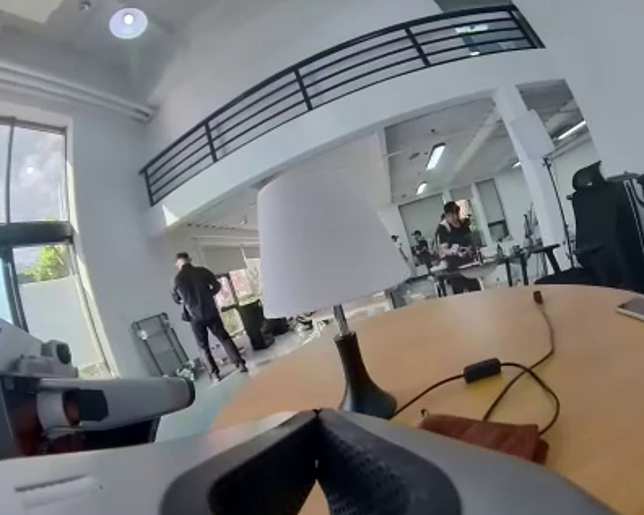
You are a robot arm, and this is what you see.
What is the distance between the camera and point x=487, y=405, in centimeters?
24.5
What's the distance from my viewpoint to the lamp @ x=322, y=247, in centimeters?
25.3
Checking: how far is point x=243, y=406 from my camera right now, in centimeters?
45.1
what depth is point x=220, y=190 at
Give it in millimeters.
3082
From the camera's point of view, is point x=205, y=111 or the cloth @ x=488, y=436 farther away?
point x=205, y=111
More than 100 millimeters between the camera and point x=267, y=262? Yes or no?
Yes.
